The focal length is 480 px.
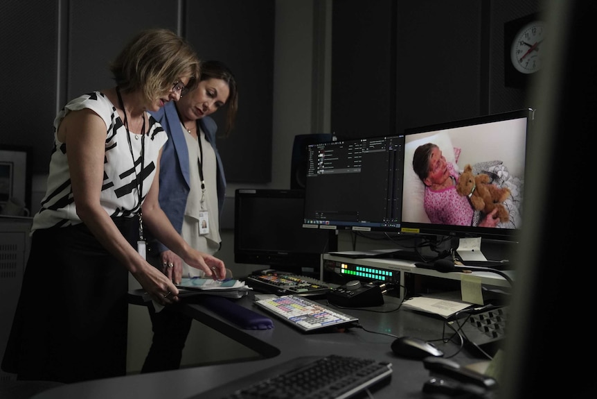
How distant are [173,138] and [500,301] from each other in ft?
4.75

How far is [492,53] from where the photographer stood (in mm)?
2170

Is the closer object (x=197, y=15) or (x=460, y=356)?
(x=460, y=356)

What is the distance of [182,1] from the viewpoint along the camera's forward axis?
304cm

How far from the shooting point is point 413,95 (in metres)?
2.59

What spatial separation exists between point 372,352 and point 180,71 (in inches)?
41.1

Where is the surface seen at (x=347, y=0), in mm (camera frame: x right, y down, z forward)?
(320, -1304, 3131)

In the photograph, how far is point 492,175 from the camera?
4.48ft

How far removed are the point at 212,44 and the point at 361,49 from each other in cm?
97

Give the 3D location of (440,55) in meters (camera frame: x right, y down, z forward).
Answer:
(0.73, -0.73, 2.44)

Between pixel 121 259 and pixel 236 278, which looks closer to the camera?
pixel 121 259

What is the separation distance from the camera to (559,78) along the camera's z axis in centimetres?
36

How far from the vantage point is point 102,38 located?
2758mm

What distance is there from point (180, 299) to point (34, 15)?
200cm

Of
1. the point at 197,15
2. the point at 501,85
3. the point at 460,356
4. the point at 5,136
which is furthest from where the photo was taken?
the point at 197,15

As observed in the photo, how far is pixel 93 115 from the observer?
1.33m

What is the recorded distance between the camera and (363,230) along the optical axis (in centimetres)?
182

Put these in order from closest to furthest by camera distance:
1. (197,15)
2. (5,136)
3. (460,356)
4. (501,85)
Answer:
(460,356) < (501,85) < (5,136) < (197,15)

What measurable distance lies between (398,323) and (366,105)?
1915 millimetres

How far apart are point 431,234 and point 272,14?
2.40 m

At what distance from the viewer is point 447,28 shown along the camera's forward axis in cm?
241

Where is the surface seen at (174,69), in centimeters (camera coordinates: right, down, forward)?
(-39, -41, 150)

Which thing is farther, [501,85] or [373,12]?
[373,12]
